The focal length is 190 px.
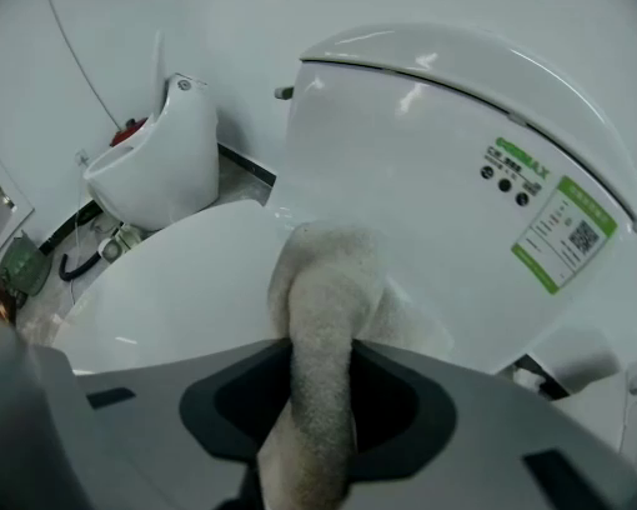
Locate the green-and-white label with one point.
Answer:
(558,234)

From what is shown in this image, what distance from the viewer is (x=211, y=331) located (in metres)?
0.152

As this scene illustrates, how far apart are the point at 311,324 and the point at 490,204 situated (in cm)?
15.6

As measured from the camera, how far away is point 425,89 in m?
0.107

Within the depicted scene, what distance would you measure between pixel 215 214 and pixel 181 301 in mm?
105

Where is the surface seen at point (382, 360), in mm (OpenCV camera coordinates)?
(27, 45, 72)

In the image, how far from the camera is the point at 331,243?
11.0cm

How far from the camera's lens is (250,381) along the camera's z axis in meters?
0.064

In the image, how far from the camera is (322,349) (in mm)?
88

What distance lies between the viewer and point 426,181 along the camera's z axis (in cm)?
14.5

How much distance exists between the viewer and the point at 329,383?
82 mm

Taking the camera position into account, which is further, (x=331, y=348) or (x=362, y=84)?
(x=362, y=84)

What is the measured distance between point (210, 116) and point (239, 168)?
51.5 centimetres

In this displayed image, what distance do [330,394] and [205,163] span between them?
92.6 cm

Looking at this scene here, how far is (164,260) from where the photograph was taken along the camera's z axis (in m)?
0.178

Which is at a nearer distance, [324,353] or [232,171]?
[324,353]

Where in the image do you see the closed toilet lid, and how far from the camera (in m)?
(177, 289), 0.166 m

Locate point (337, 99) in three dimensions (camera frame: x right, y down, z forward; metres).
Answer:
(0.020, -0.164, 0.163)

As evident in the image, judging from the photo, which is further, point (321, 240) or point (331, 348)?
point (321, 240)
